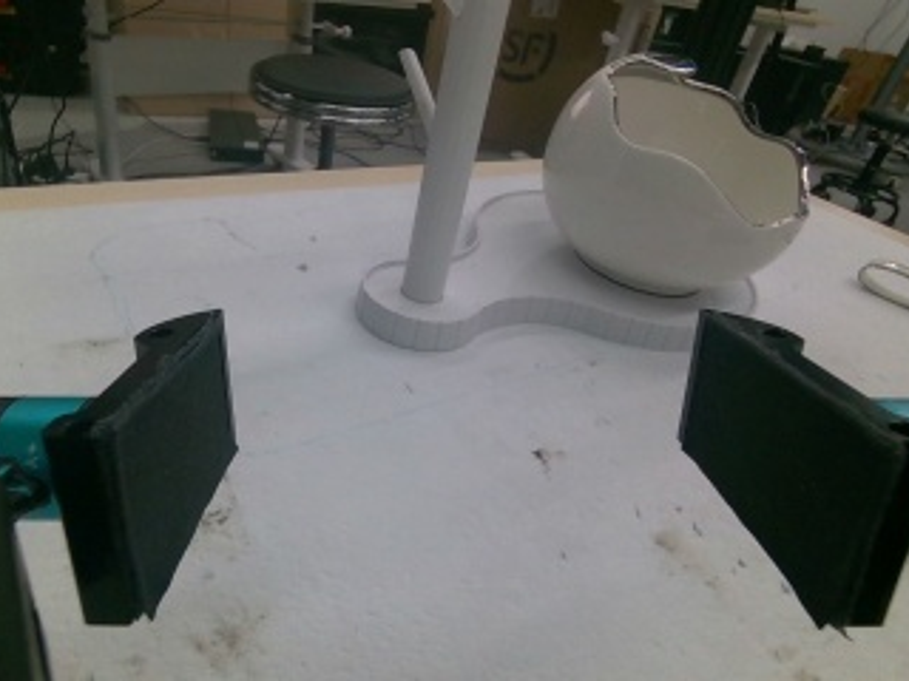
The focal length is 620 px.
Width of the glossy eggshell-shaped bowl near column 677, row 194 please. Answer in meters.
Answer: 0.126m
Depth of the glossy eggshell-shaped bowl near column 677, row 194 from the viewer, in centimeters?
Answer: 27.2cm
